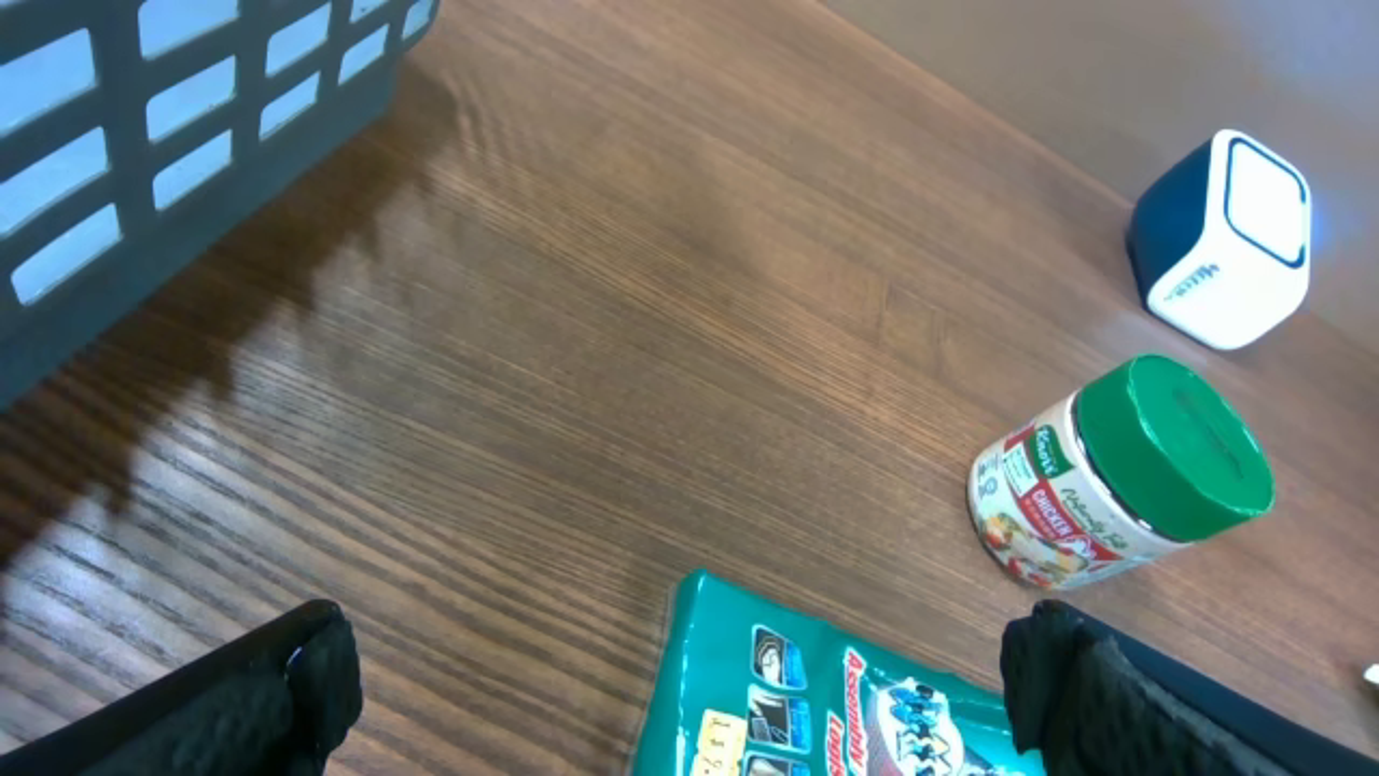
Q: How broad is the jar at (1127, 475)? Answer in meters. Number only.
A: 0.063
Q: What depth does the camera see the jar at (1127, 475) at? Answer in meters. Number only.
A: 0.234
